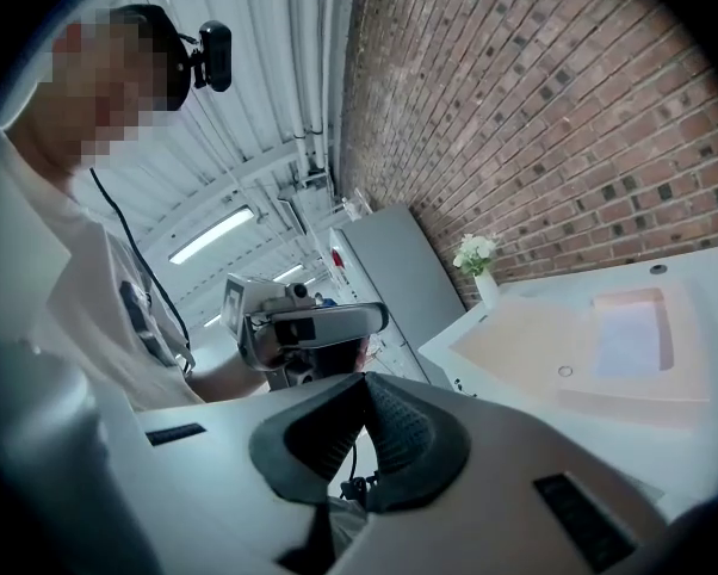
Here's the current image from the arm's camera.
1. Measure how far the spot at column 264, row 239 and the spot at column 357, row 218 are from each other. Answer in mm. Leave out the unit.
3122
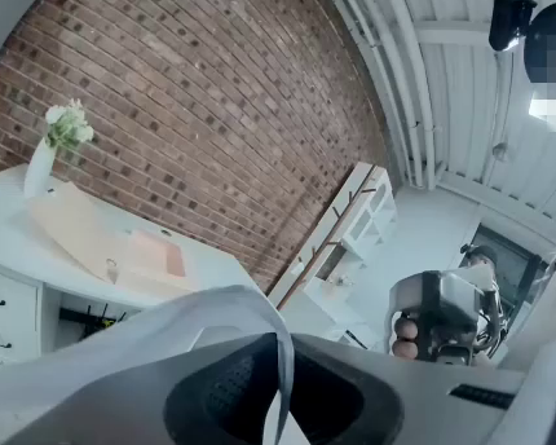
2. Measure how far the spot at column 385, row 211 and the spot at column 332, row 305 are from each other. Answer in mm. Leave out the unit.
1013
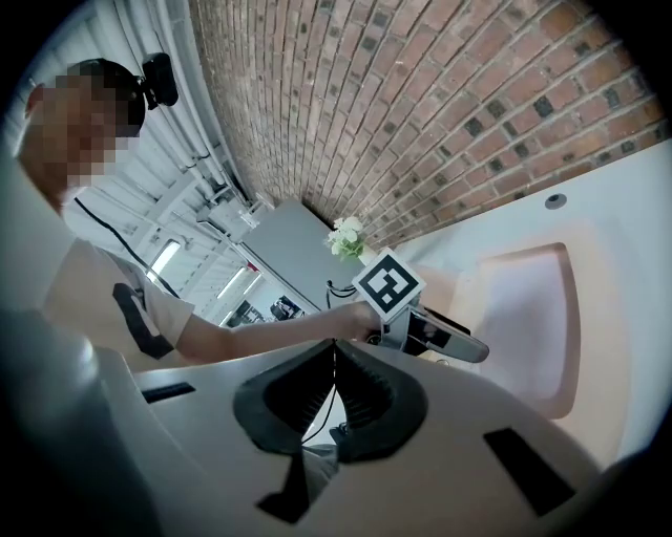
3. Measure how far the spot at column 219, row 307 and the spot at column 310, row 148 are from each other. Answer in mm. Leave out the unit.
4487
